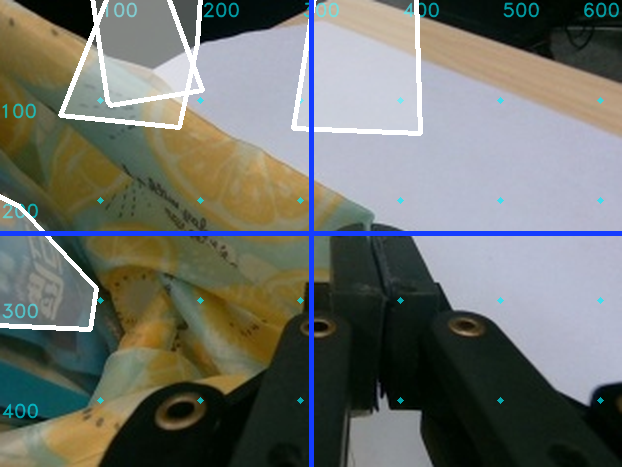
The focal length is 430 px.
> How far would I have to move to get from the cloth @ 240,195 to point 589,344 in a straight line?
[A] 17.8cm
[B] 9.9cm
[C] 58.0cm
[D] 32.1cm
[A]
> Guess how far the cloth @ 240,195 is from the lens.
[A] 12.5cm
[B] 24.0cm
[A]
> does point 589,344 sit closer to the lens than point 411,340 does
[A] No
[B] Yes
[A]
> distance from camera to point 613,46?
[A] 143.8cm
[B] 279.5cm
[A]
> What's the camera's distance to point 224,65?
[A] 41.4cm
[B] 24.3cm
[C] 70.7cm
[A]
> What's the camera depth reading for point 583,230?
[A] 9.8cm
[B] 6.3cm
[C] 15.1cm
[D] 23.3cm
[D]
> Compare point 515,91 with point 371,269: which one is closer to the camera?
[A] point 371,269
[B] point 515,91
[A]
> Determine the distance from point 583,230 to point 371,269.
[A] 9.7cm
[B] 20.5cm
[B]
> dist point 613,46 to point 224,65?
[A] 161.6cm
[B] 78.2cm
[A]
